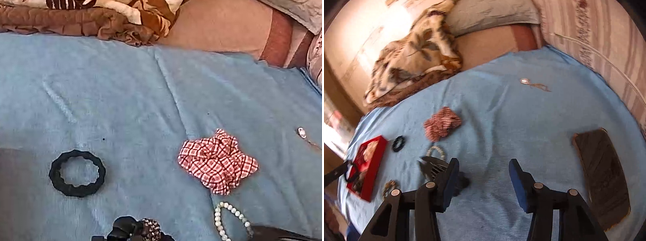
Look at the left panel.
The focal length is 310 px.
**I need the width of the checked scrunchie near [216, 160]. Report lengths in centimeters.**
Probably around 7.3 centimeters.

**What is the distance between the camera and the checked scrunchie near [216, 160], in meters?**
I'd estimate 0.328 meters.

